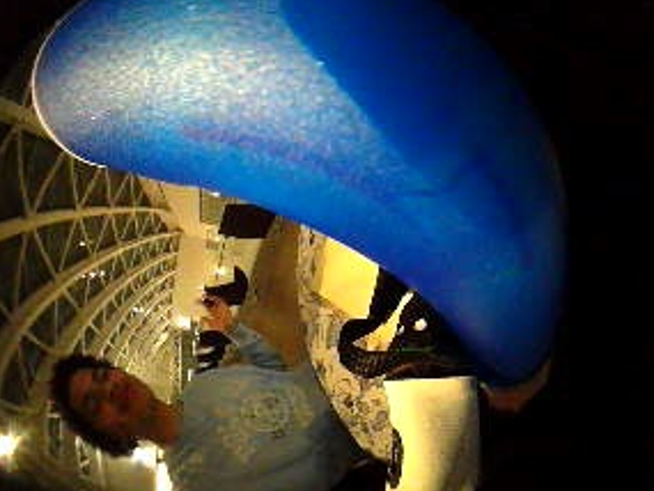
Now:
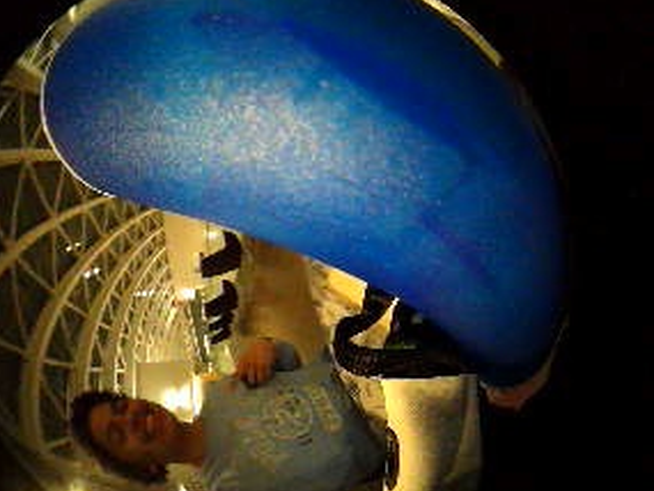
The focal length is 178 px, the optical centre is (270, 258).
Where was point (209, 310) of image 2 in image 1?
[204, 340]
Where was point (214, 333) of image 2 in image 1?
[200, 366]
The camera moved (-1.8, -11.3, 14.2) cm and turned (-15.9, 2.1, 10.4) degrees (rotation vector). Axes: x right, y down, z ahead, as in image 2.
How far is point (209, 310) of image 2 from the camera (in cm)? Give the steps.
In image 1: (204, 340)
Lens distortion: too large to triangulate
Depth by eye ≈ 331.7 cm
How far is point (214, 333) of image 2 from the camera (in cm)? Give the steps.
In image 1: (200, 366)
Lens distortion: too large to triangulate
Depth by eye ≈ 427.8 cm
